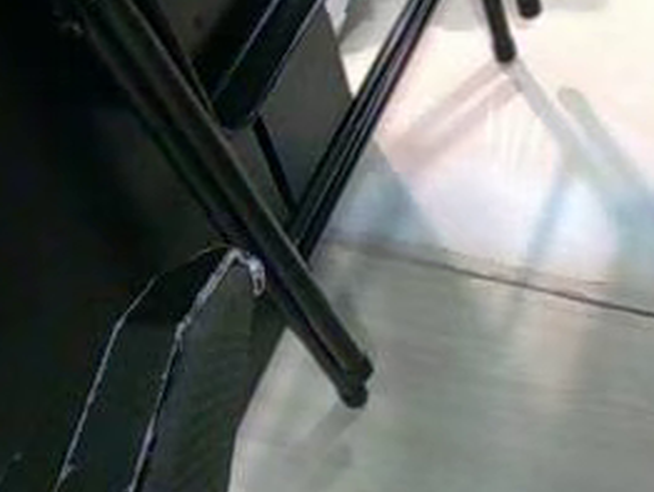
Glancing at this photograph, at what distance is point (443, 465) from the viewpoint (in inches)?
33.01

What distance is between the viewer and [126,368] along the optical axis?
8.6 cm

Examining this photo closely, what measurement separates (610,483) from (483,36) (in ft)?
1.620

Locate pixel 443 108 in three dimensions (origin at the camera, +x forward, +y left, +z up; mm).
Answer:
(1032, -120, 140)

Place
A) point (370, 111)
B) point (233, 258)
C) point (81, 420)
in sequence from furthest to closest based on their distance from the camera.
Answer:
point (370, 111), point (233, 258), point (81, 420)

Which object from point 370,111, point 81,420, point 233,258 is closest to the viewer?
point 81,420

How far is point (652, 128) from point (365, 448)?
1.344 ft

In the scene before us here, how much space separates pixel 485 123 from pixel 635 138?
0.483 feet

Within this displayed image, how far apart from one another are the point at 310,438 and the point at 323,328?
15.4cm

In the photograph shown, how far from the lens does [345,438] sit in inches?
34.37

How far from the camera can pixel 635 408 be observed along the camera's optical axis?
82.6cm

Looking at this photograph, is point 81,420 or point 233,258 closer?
point 81,420

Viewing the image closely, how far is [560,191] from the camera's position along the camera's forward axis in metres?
0.951

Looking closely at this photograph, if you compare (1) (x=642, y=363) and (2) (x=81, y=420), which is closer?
(2) (x=81, y=420)

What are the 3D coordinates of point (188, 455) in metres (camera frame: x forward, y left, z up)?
(0.087, 0.011, -0.017)

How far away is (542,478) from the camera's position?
81.3 cm

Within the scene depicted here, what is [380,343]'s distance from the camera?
910mm

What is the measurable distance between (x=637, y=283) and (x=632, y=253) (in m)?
0.030

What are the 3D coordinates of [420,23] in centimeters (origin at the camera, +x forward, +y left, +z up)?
(79.9, -7.5, 17.6)

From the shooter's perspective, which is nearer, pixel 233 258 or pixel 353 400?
pixel 233 258

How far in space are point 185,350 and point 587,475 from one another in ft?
2.525

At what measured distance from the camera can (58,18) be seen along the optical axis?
1.613 ft

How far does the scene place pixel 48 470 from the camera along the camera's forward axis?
0.259 feet
